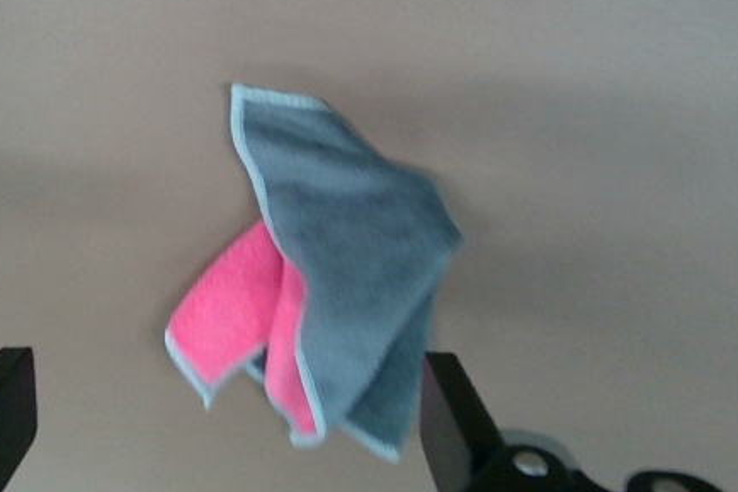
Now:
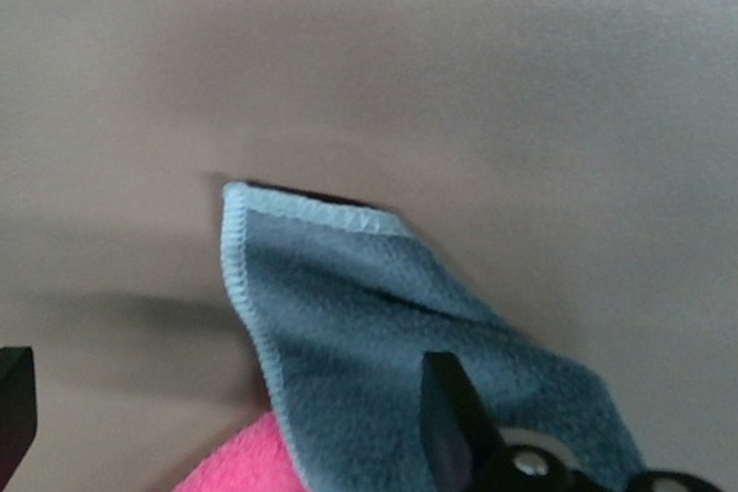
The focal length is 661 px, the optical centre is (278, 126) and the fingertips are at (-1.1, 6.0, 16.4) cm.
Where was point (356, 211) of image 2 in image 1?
[300, 98]
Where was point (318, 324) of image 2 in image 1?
[283, 159]
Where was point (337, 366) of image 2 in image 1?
[295, 182]
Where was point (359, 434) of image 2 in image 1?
[307, 216]
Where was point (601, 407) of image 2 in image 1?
[426, 190]
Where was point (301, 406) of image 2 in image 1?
[276, 204]
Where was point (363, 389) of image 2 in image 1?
[308, 192]
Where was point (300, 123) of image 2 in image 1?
[269, 53]
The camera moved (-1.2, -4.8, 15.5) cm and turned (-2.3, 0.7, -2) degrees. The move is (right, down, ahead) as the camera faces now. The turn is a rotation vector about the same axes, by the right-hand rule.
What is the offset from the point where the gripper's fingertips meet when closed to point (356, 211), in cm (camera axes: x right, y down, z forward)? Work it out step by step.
Same point in image 1: (300, 98)
Lens distortion: small
With the camera's turn undone = (300, 98) rotated by (2.3, -0.7, 2) degrees = (293, 72)
Disparity in y = 72 - 211 = -139 px
Pixels from centre = 72 - 126 = -54 px
Depth = (focal length · move down - pixels from centre · move ahead) / disparity = (661 · (-4.8) - (-54) · 15.5) / (-139) = (-3172.8 - (-837)) / (-139) = -2335.8 / (-139) = 16.8 cm
Right of the camera = (x - centre x) · depth / focal length = (356 - 278) · 16.8 / 661 = 2.0 cm
Down from the camera = (y - centre y) · depth / focal length = (211 - 126) · 16.8 / 661 = 2.2 cm
From the fingertips = (right, down, depth) - fingertips = (2.0, 2.2, 16.8) - (-1.1, 6.0, 16.4) = (3.1, -3.8, 0.4) cm
If I closed now, would that point be between the fingertips? no
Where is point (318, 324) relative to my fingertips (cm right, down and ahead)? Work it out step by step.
Same point in image 1: (283, 159)
Lens distortion: small
With the camera's turn undone = (283, 159) rotated by (2.3, -0.7, 2) degrees = (274, 132)
Disparity in y = 132 - 324 = -192 px
Pixels from centre = 132 - 126 = 6 px
Depth = (focal length · move down - pixels from centre · move ahead) / disparity = (661 · (-4.8) - 6 · 15.5) / (-192) = (-3172.8 - 93) / (-192) = -3265.8 / (-192) = 17.0 cm
Right of the camera = (x - centre x) · depth / focal length = (318 - 278) · 17.0 / 661 = 1.0 cm
Down from the camera = (y - centre y) · depth / focal length = (324 - 126) · 17.0 / 661 = 5.1 cm
From the fingertips = (right, down, depth) - fingertips = (1.0, 5.1, 17.0) - (-1.1, 6.0, 16.4) = (2.1, -0.9, 0.6) cm
If I closed now, would that point be between the fingertips? maybe
